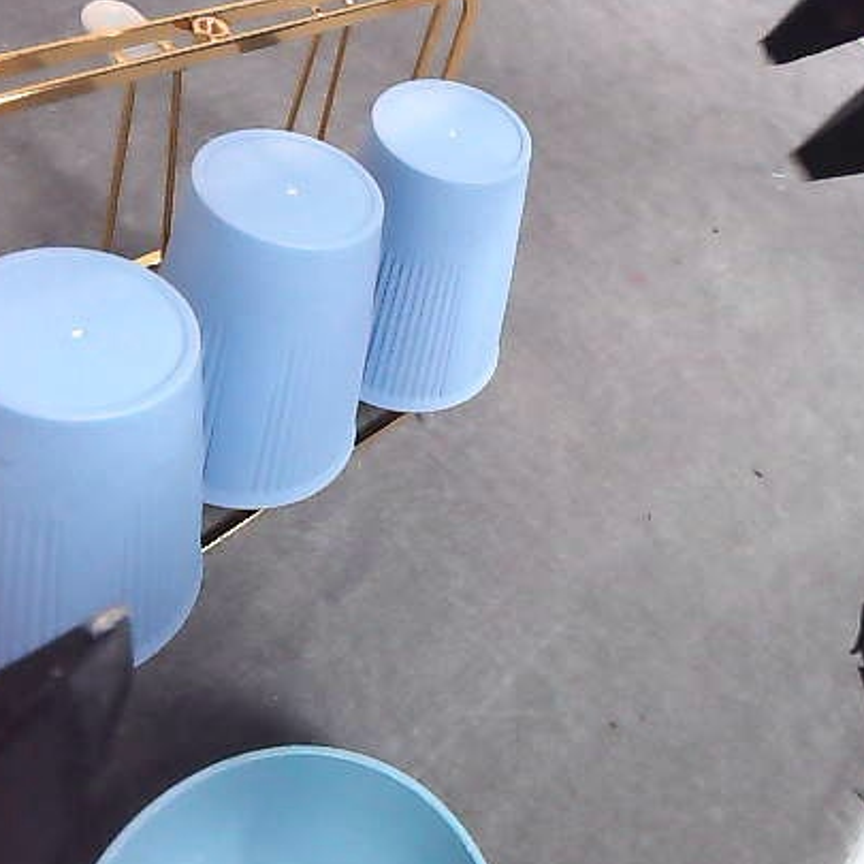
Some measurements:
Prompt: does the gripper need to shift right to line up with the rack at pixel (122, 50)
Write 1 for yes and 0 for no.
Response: 0

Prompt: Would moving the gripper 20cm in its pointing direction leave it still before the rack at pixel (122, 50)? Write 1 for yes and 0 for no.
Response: 0

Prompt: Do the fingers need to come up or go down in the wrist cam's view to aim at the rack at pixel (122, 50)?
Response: up

